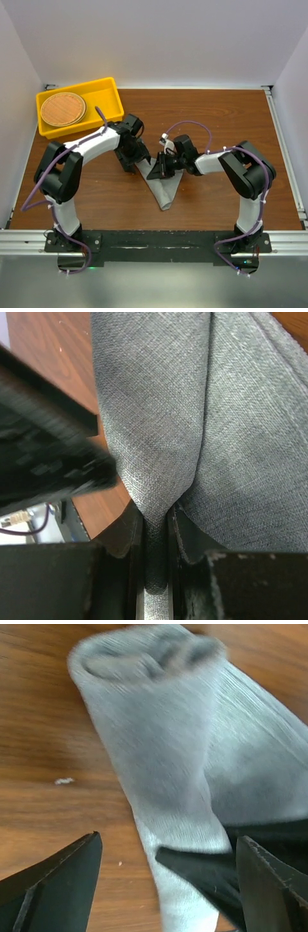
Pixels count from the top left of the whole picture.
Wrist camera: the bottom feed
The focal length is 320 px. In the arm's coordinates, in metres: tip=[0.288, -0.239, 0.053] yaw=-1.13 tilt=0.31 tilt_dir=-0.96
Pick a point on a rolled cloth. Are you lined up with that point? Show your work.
Rolled cloth: pixel (163, 728)
Going straight down, the gripper lands at: (155, 805)
Error right in the image ≈ 0.007 m
Error up in the image ≈ 0.044 m
Image right, in the arm's axes = (cos(yaw), sin(yaw)) = (cos(-1.13), sin(-1.13)) = (0.427, -0.904)
Image up, in the arm's axes = (-sin(yaw), cos(yaw)) = (0.904, 0.427)
Move = error right * image right + error up * image up = 0.007 * (0.427, -0.904) + 0.044 * (0.904, 0.427) = (0.043, 0.012) m
Goal = tip + move = (0.288, -0.239) + (0.043, 0.012) = (0.331, -0.227) m
Length of the move = sqrt(0.043^2 + 0.012^2) = 0.045 m
Lined up (within 0.02 m)? 0.045 >= 0.02, so no
